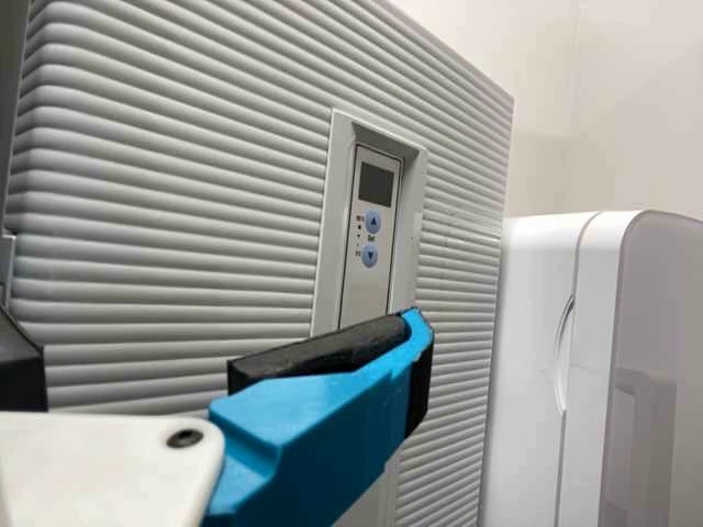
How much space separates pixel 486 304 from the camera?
34.1cm

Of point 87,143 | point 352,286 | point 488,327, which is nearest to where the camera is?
point 87,143

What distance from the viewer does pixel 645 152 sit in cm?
55.4

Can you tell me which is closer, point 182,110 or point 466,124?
point 182,110

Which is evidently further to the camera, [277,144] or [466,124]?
[466,124]

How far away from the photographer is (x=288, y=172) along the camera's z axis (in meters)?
0.218

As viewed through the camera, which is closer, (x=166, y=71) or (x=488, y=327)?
(x=166, y=71)

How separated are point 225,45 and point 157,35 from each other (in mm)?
27

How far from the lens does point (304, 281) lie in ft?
0.748

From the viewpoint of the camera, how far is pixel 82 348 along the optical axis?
168 mm

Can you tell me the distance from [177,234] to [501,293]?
0.809 ft

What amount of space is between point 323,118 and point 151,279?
10.6cm

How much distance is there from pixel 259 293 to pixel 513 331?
0.207 metres

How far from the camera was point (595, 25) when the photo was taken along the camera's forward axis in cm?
61.3

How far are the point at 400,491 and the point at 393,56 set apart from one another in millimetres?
241

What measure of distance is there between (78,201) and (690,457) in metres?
0.390

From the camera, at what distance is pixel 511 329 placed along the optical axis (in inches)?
13.69

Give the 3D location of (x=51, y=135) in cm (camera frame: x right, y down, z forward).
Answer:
(-9.5, -4.0, 15.9)

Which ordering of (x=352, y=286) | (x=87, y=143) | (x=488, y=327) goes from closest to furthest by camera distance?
(x=87, y=143) → (x=352, y=286) → (x=488, y=327)

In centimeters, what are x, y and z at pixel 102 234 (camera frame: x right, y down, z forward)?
(-8.4, -0.9, 17.0)

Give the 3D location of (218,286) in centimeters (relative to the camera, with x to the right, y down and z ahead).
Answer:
(-5.2, 1.1, 19.9)

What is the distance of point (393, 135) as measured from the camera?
0.261 meters

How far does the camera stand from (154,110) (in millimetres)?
178
